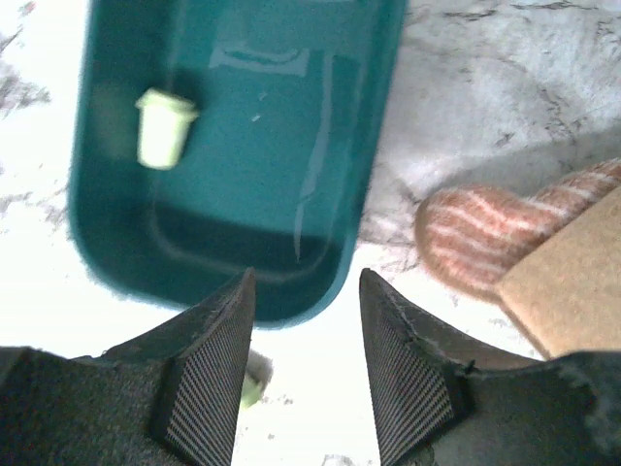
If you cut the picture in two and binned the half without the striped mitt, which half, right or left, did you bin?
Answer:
left
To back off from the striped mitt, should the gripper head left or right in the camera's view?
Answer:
left
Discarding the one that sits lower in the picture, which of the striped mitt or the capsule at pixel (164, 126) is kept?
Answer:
the capsule
